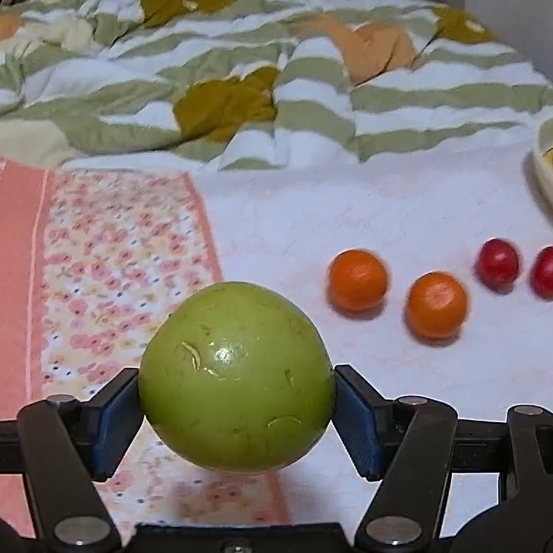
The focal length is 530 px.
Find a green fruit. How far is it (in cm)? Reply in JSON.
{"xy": [236, 373], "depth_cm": 12.2}
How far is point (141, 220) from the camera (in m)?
0.345
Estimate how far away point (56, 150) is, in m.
0.672
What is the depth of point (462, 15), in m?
1.118
